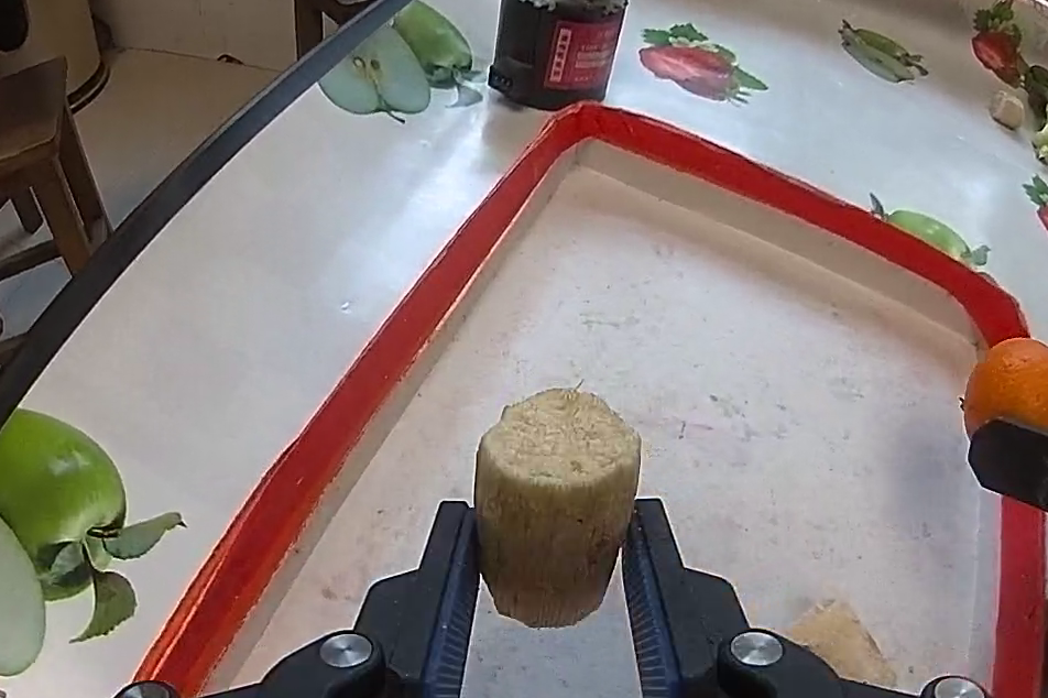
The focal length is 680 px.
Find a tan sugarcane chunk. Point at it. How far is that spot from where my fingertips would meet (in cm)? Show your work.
Where the fingertips would meet: at (545, 522), depth ~ 13.1 cm
Tan sugarcane chunk: at (557, 504), depth ~ 9.8 cm
Forward = object depth - fingertip depth = 9.8 - 13.1 = -3.3 cm
Right of the fingertips ~ 0.2 cm
Down from the fingertips ~ -1.1 cm
Distance = sqrt(forward**2 + right**2 + down**2) = sqrt((-3.3)**2 + 0.2**2 + (-1.1)**2) = 3.5 cm
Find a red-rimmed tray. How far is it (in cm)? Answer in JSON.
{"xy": [405, 339], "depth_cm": 18.3}
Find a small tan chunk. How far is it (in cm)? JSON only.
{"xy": [839, 630], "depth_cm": 14.2}
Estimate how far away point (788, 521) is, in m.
0.189
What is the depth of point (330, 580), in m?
0.159
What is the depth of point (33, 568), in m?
0.134
